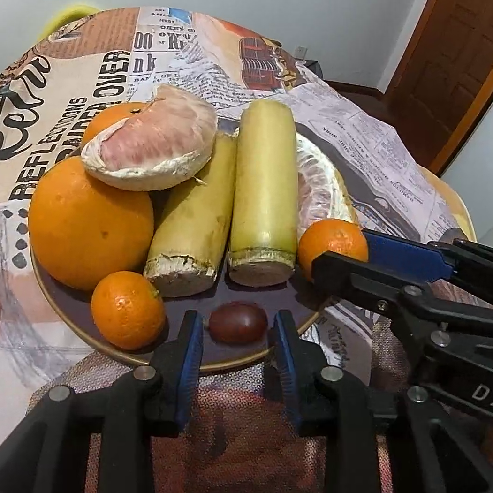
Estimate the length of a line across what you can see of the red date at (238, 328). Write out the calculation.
Real size: about 2.0 cm
Endpoints: (238, 301), (238, 345)
Size in pixels = 345 - 301 = 44 px
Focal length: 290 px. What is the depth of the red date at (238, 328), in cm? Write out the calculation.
Distance = focal length * real size / size in pixels = 290 * 2.0 / 44 = 13.2 cm
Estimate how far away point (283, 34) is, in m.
1.317
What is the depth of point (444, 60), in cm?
127.2
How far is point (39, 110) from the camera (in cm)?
25.9
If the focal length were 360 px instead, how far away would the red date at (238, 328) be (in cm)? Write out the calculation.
Distance = focal length * real size / size in pixels = 360 * 2.0 / 44 = 16.4 cm
